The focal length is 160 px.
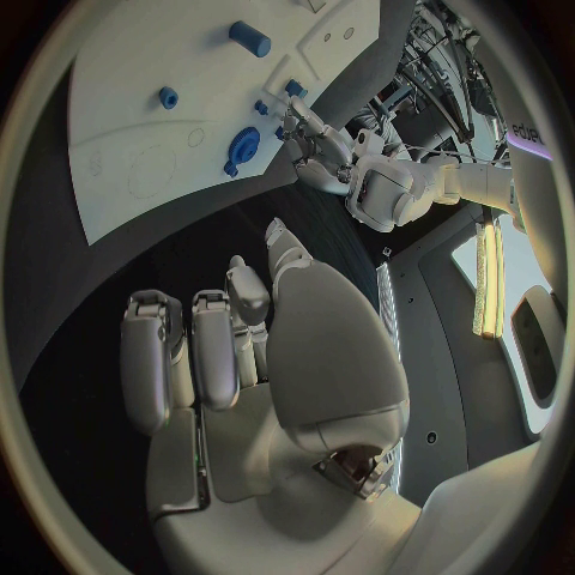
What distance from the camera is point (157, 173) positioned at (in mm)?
137

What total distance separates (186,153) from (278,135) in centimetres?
19.7

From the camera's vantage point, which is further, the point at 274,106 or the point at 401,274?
the point at 401,274

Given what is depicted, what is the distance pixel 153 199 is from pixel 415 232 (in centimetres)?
314.8

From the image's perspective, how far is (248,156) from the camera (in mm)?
238

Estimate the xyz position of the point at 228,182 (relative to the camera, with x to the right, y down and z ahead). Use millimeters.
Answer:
(-116, -177, 301)

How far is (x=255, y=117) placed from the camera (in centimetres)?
19.6

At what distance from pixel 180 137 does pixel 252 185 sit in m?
0.29

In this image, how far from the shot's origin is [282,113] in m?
0.23

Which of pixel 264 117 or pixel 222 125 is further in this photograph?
pixel 264 117

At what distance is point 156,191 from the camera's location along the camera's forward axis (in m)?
0.15

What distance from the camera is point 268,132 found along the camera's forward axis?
0.838 feet

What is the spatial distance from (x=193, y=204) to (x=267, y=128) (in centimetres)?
17.8

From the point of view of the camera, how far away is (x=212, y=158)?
20.2 centimetres

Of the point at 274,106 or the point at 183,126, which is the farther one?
the point at 274,106

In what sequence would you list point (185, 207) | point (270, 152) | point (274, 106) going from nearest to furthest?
point (274, 106) → point (185, 207) → point (270, 152)

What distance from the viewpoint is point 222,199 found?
0.34 metres

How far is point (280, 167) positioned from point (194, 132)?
36.6cm

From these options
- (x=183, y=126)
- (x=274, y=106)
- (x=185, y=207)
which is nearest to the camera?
(x=183, y=126)

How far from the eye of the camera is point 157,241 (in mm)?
237

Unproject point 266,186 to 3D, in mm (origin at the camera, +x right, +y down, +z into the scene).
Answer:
(-58, -275, 504)

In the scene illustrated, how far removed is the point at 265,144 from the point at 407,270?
2.50 m

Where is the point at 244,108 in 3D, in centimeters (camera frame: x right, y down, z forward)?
(-5.3, -19.6, 16.5)
